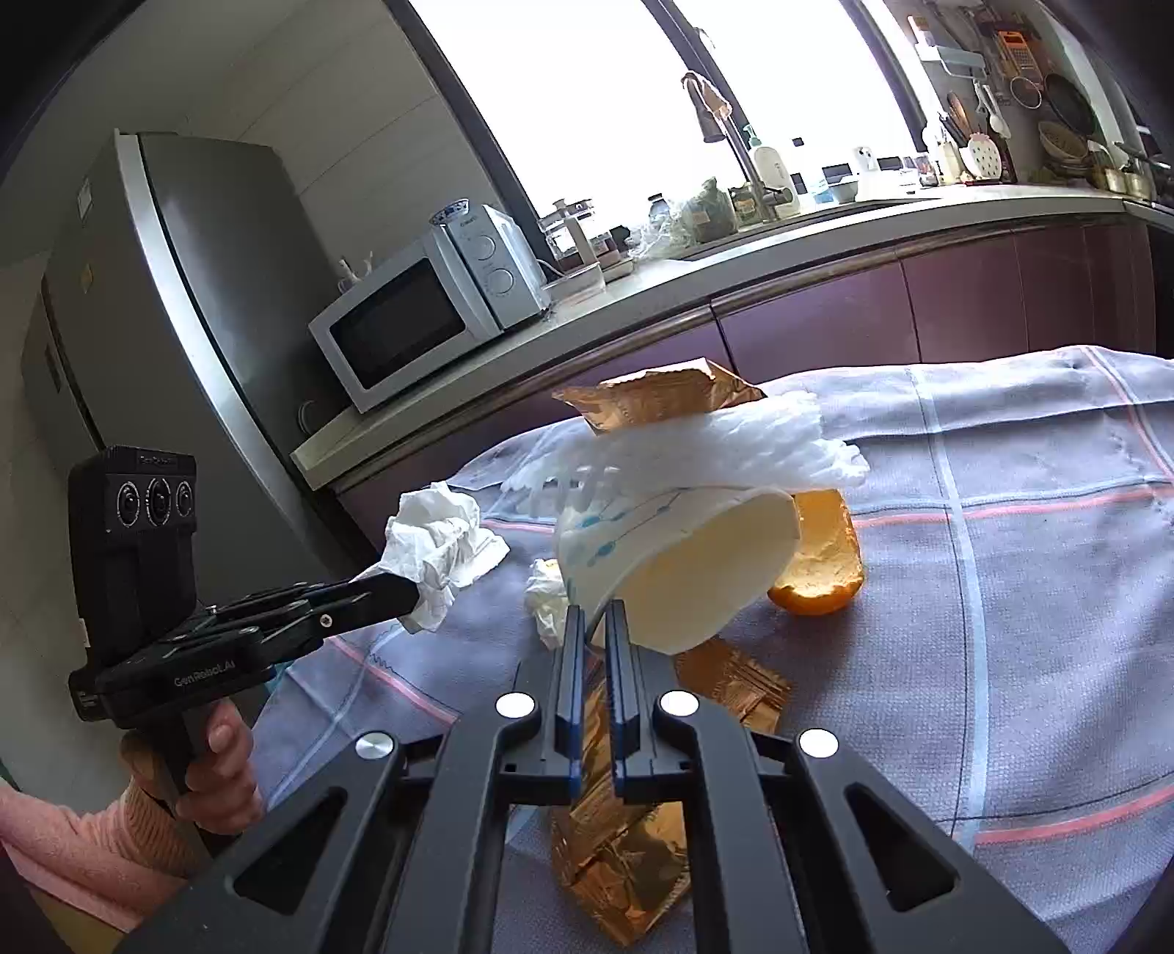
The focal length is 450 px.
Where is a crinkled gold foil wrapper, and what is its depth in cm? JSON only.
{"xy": [698, 385], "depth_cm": 13.6}
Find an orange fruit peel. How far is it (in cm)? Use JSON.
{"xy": [821, 577], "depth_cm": 15.6}
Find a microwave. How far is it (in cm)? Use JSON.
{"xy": [467, 279], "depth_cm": 72.7}
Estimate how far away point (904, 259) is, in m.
0.503
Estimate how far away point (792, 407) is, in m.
0.135
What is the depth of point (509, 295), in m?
0.764
